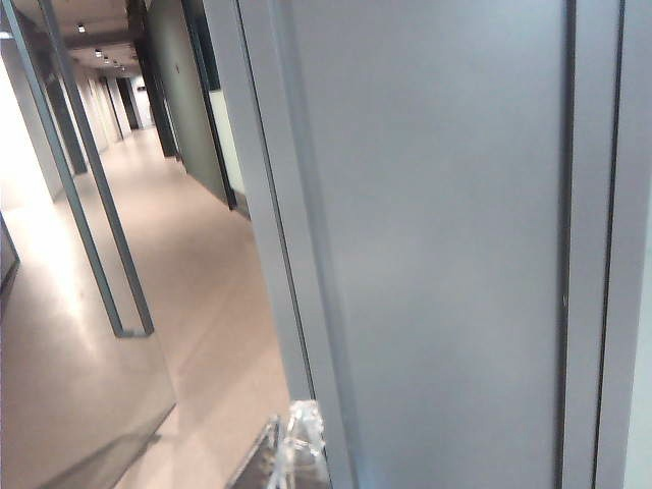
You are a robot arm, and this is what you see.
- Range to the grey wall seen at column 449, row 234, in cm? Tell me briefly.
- About 38.5 centimetres.
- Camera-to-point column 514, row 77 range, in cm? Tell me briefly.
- 33.5 centimetres or so.
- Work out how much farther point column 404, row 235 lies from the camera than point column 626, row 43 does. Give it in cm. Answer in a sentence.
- Point column 404, row 235 sits 9.1 centimetres further back.
